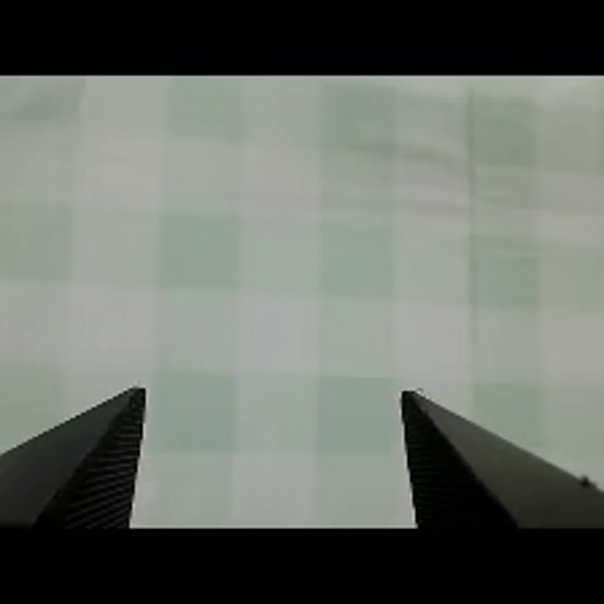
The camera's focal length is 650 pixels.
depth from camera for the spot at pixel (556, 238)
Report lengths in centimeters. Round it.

around 34 cm

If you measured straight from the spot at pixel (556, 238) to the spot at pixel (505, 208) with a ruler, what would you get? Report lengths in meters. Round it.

around 0.03 m

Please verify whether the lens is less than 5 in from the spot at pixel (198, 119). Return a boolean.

false

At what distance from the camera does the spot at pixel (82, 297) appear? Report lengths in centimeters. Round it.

around 30 cm

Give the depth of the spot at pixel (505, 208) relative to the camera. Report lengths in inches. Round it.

around 13 in

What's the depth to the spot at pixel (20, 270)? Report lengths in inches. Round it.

around 12 in

